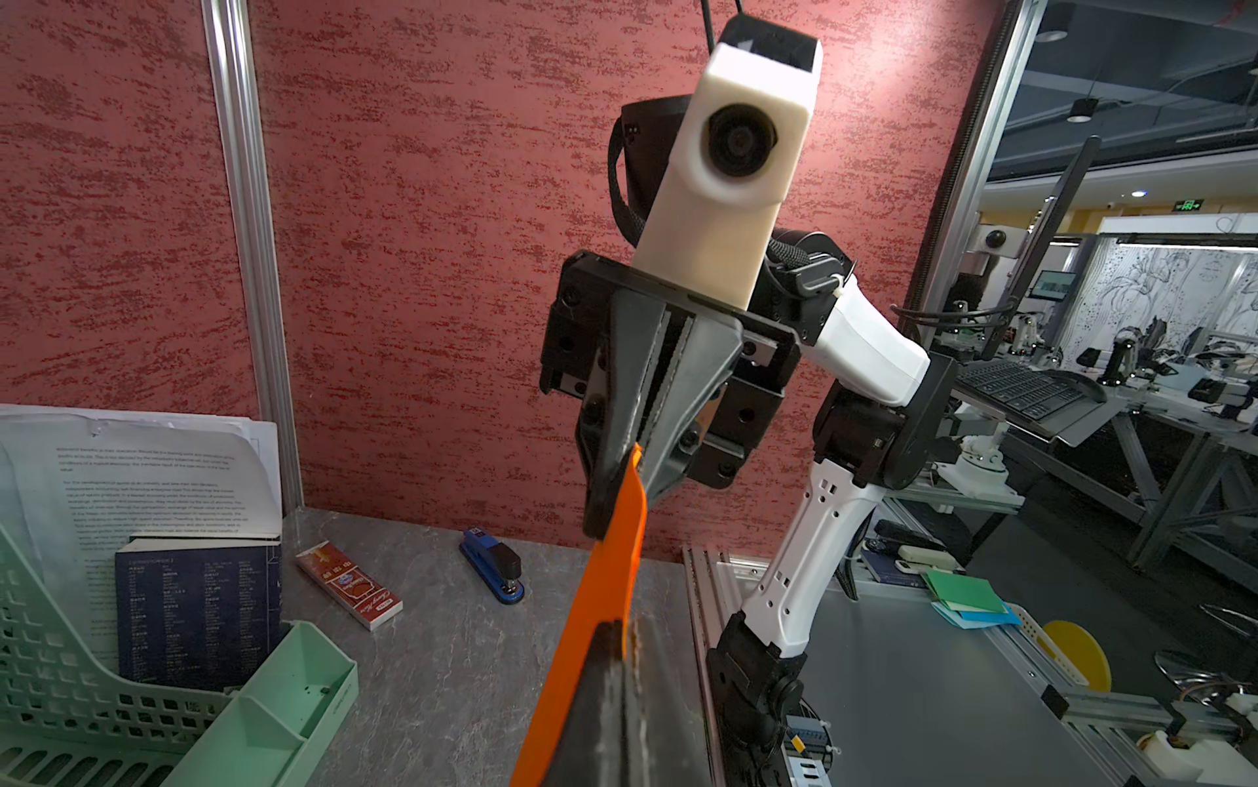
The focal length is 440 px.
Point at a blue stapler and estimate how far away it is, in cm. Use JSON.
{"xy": [495, 561], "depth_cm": 68.5}
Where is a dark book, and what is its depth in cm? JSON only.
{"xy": [198, 588], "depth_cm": 44.2}
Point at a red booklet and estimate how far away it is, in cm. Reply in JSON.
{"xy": [364, 597], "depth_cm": 62.8}
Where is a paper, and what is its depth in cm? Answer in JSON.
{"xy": [111, 479], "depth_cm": 43.0}
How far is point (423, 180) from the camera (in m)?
0.66
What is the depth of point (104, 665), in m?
0.45
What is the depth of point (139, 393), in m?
0.55
